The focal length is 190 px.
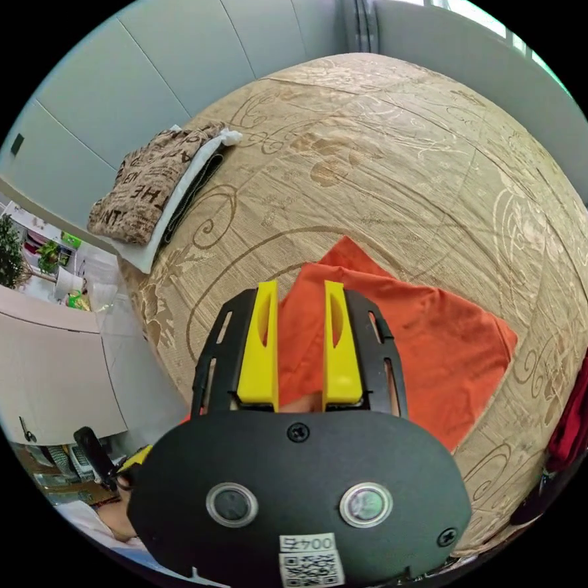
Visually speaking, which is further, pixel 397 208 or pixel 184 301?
pixel 184 301

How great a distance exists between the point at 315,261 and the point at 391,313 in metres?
0.158

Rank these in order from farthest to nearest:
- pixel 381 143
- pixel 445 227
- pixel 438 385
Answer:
pixel 381 143
pixel 445 227
pixel 438 385

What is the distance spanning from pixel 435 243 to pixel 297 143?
0.419m

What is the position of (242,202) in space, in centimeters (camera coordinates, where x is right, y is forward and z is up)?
(-12.3, 39.9, 21.3)

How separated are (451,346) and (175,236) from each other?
646mm

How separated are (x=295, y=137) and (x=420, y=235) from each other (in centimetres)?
42.1

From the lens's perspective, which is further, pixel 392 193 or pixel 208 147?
pixel 208 147

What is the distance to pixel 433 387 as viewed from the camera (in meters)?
0.220

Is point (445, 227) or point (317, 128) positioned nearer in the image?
point (445, 227)

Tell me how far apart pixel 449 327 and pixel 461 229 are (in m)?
0.213

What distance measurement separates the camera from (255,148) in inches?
17.19

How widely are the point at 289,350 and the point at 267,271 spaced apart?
0.156 meters

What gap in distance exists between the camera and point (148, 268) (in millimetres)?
404

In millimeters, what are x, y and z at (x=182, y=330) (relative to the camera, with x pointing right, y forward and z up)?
(-240, 355, -78)

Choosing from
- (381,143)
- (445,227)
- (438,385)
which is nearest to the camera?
(438,385)

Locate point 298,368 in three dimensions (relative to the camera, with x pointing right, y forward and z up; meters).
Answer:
(0.007, 0.263, -0.110)

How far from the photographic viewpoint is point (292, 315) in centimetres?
27.4

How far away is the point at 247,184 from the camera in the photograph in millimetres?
409

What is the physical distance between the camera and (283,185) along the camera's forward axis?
38.4 cm

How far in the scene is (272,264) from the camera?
34.8 cm

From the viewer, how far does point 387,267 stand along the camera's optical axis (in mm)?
298

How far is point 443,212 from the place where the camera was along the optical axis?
28.6 centimetres
